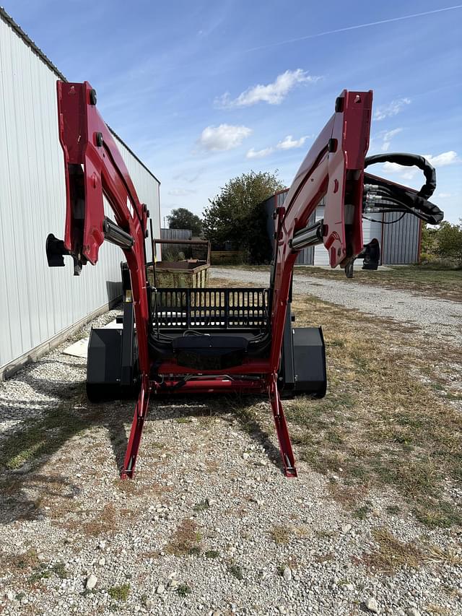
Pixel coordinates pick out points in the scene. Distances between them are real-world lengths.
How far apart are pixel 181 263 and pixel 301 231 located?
28.1 feet

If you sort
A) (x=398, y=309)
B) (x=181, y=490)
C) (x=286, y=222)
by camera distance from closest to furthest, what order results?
(x=181, y=490) → (x=286, y=222) → (x=398, y=309)

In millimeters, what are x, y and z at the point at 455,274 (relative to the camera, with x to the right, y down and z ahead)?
(10228, -1543, 19375)

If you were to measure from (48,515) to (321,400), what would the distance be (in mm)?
2702

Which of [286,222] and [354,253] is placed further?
[286,222]

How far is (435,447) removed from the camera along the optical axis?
11.1 feet

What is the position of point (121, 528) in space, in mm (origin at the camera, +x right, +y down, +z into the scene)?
(-616, 1244, 2398)

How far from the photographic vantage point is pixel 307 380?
4078 millimetres

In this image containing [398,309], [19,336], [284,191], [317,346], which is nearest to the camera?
[317,346]

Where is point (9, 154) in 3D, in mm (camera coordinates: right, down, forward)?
(-2646, -1824, 5078)

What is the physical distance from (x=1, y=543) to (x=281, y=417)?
2023 millimetres

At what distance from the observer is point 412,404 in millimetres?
4266

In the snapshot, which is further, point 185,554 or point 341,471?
point 341,471

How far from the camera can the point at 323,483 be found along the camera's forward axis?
2873mm

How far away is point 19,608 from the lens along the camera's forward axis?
1876 millimetres

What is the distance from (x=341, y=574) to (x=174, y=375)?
7.20 feet

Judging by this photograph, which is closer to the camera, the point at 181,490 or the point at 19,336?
the point at 181,490

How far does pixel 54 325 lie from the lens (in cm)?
638

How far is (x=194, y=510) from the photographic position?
2.57 meters

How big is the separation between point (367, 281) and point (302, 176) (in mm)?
15067

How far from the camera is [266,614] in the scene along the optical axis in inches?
73.4

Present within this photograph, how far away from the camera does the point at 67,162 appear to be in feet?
6.56

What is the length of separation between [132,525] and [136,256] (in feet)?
5.56
